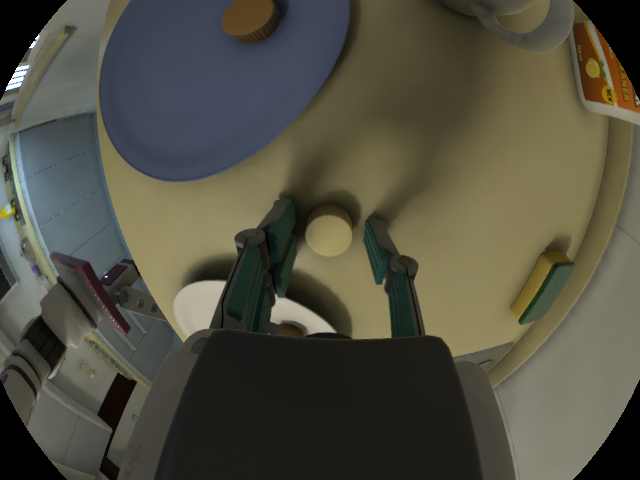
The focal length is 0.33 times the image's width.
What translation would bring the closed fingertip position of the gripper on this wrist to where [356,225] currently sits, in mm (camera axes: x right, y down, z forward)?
(19, -11, 13)

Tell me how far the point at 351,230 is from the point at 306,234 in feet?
0.094

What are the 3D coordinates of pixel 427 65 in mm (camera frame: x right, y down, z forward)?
(66, -108, 86)

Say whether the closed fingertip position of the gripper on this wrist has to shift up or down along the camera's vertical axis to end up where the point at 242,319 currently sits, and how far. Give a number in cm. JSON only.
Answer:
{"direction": "down", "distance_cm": 2.4}

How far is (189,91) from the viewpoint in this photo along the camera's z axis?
0.095 metres

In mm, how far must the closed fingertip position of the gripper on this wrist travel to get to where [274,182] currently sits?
53

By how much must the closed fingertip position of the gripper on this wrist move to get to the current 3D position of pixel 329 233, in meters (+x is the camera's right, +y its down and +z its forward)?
(0.000, -0.005, -0.001)

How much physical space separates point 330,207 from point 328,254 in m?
0.031

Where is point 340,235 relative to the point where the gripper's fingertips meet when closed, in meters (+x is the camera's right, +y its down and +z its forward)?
(0.007, -0.004, 0.000)

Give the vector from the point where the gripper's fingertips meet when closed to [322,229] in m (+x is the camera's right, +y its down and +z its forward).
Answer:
(-0.005, -0.008, -0.002)

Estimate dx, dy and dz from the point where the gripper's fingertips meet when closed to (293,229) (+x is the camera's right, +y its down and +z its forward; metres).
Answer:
(-0.025, -0.009, 0.018)

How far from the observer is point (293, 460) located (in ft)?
0.034

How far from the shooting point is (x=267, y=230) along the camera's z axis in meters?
0.104

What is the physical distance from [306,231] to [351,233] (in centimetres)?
2.8

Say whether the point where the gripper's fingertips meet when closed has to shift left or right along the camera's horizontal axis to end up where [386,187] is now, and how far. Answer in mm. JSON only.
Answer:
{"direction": "right", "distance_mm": 37}

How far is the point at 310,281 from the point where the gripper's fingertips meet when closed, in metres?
0.055

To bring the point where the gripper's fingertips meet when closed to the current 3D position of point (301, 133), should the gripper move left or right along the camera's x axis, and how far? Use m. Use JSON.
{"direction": "left", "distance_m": 0.017}

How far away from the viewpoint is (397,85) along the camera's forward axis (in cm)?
9.6

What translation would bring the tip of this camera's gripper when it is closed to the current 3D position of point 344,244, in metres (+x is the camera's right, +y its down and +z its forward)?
(0.010, 0.002, 0.003)

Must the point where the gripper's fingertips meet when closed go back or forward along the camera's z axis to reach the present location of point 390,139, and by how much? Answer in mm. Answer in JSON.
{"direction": "back", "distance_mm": 18}
